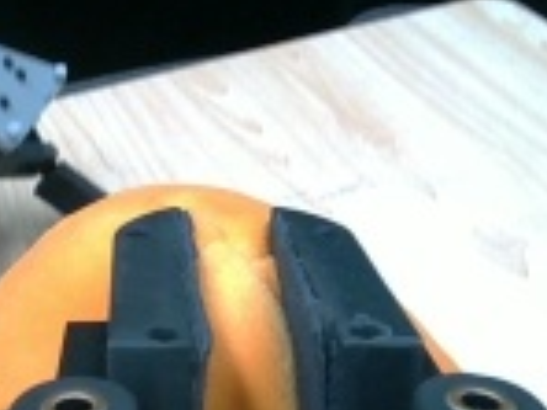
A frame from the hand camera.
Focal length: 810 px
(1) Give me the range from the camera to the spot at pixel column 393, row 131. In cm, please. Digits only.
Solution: 49.3
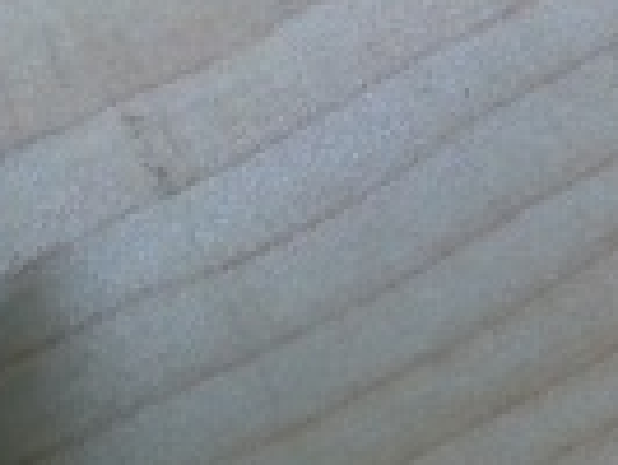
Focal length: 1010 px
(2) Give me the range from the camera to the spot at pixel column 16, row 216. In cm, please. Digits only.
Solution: 10.7
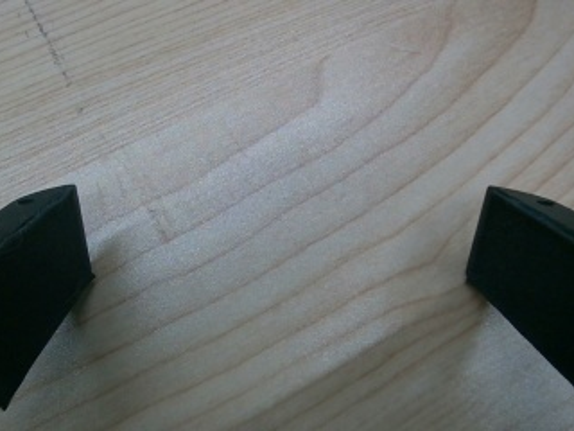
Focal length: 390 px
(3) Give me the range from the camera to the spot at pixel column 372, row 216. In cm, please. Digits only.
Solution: 10.8
